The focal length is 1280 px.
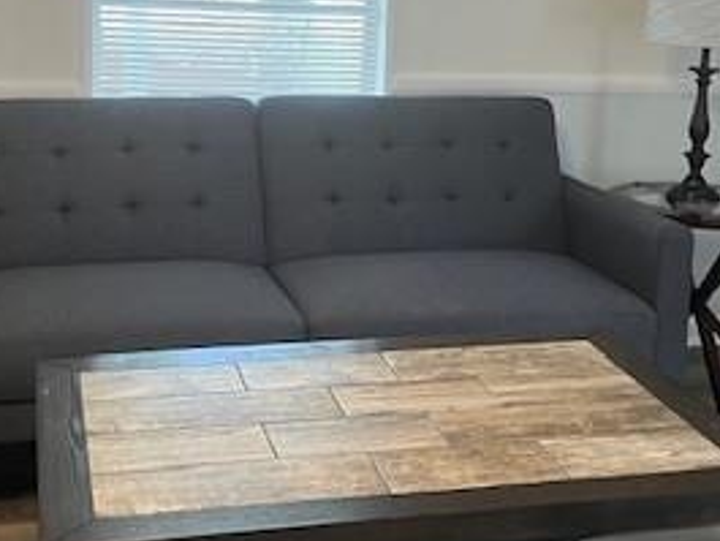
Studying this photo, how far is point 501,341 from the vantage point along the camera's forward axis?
8.78ft

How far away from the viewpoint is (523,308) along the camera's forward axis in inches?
119

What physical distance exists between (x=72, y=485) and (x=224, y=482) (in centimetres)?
22

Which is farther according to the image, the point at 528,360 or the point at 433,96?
the point at 433,96

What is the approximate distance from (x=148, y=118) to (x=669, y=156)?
64.8 inches

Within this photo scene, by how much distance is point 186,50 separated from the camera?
11.7 feet

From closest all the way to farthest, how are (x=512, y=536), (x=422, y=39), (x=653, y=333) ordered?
(x=512, y=536)
(x=653, y=333)
(x=422, y=39)

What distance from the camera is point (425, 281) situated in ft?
10.3

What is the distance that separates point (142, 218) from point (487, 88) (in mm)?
1113

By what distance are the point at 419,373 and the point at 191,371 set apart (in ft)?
1.40

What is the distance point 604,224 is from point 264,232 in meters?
0.90

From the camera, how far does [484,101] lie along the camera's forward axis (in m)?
3.63

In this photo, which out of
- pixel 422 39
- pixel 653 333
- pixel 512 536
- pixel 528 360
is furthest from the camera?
pixel 422 39

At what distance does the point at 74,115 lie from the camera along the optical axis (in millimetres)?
3317

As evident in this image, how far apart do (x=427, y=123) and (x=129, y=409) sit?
1.60 meters

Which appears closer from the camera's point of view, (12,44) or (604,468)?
(604,468)

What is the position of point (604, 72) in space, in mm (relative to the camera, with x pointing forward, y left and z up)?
(3848, -746, 605)

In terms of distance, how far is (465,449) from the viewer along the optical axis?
6.89 ft

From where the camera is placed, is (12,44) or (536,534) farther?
(12,44)

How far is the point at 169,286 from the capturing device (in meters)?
3.01

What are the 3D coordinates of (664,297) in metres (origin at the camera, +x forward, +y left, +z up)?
(3.12, -0.74, -0.06)

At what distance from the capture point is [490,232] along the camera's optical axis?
3569 mm

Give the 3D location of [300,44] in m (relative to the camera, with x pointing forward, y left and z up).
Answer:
(3.65, 0.17, 0.65)
